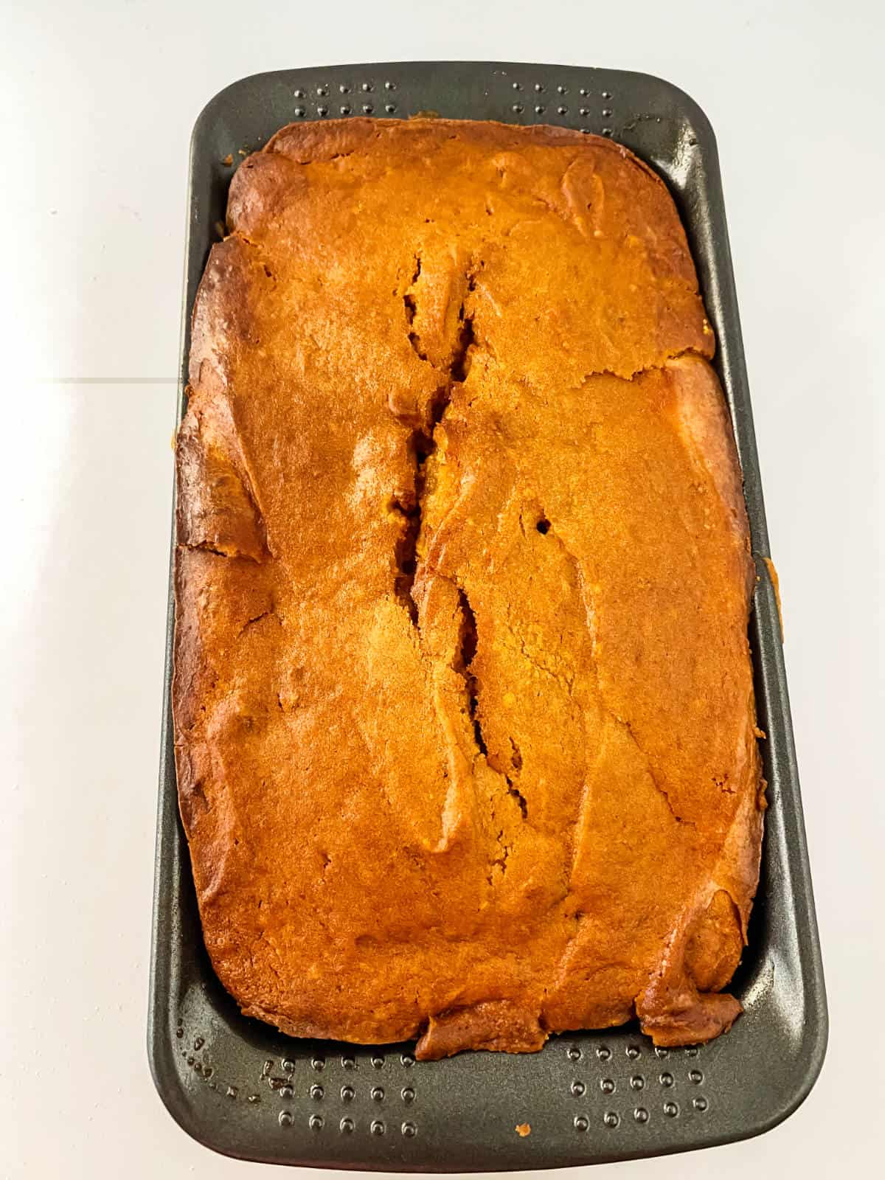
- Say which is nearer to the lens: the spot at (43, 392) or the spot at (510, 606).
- the spot at (510, 606)
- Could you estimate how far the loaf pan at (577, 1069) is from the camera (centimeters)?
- about 34.5 cm
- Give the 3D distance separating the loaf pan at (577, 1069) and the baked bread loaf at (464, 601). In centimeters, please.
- about 11.1 cm
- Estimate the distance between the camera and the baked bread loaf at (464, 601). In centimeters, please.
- about 36.2 cm
